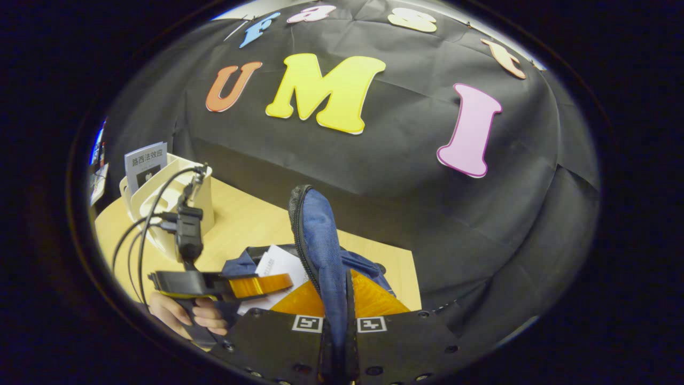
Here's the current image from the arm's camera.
<question>Which is nearer to us in this shot, pixel 433,151 or pixel 405,263?</question>
<answer>pixel 433,151</answer>
<question>Pixel 266,188 — depth? A rough figure will do. Don't use digits.</question>
<answer>six hundred thirteen millimetres</answer>
<question>depth of pixel 236,237
A rough figure will do. Don't use digits.</question>
<answer>four hundred forty-two millimetres</answer>
<question>is pixel 341,302 behind pixel 232,148 depth-wise</question>
<answer>no</answer>
<question>I'd like the distance from the camera to pixel 358,122. A rough figure will do. Don't use digits.</question>
<answer>four hundred thirty-four millimetres</answer>
